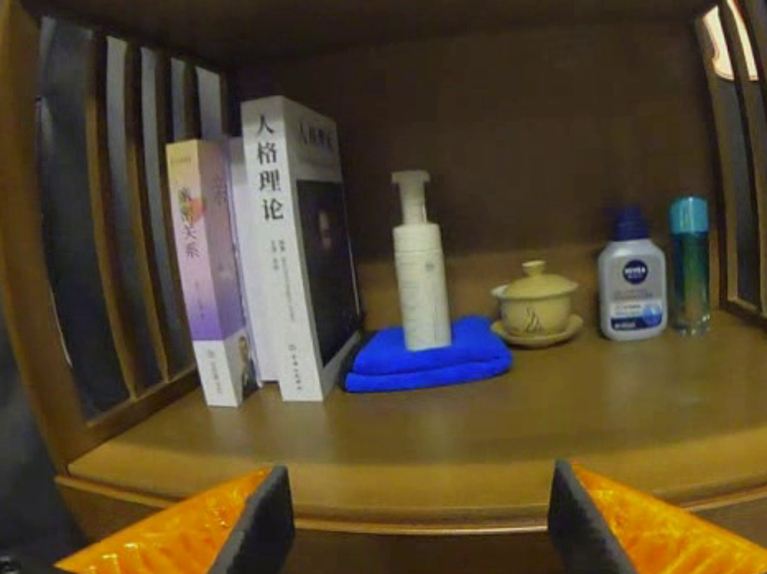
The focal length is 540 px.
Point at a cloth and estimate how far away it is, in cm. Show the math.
Location: (390, 369)
Endpoints: (351, 365), (504, 343)
Apparent size = sqrt((504 - 351)^2 + (365 - 343)^2) = 155 px
True size: about 12.5 cm
Distance = focal length * true size / apparent size = 540 * 12.5 / 155 = 43.5 cm
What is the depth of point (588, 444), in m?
0.29
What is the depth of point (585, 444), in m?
0.29
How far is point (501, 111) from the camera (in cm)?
53.7
